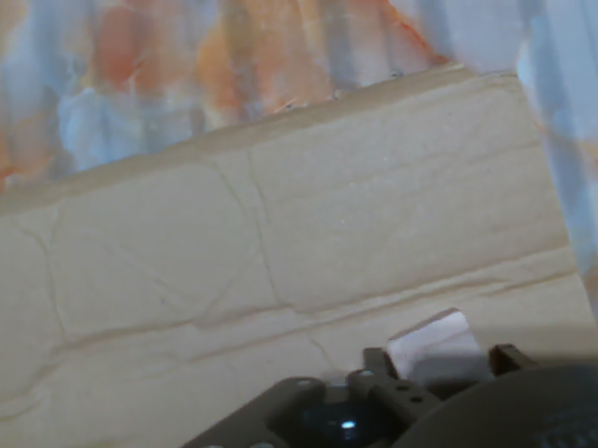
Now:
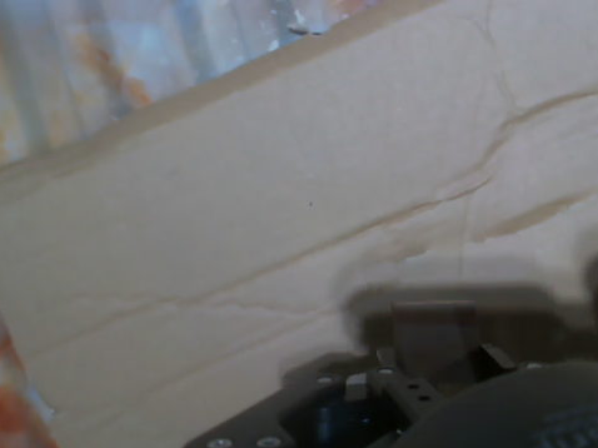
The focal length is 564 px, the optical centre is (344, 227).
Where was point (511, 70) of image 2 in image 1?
[70, 293]
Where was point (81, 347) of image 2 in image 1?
out of view
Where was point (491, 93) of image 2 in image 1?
[46, 314]
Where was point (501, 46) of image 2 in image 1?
[64, 267]
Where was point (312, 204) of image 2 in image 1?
out of view
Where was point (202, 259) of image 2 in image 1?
out of view
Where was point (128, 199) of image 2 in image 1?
out of view
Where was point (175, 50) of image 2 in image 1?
out of view
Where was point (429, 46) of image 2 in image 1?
out of view
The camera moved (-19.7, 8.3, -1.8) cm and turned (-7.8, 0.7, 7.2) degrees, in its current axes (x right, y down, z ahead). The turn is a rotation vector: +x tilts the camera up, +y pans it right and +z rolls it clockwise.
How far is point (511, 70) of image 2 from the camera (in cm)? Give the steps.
Same point in image 1: (70, 293)
Lens distortion: small
Corrected for the turn = (70, 293) rotated by (7.8, -0.7, -7.2) degrees = (70, 250)
Disparity in x = 70 - 511 = -441 px
Pixels from centre = 70 - 344 = -274 px
Depth = (focal length * move right - pixels from centre * move ahead) / disparity = (564 * (-19.7) - (-274) * (-1.8)) / (-441) = (-11110.8 - 493.2) / (-441) = -11604 / (-441) = 26.3 cm
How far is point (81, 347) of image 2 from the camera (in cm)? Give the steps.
Same point in image 1: out of view, so can't triangulate
Depth ~ 27.7 cm
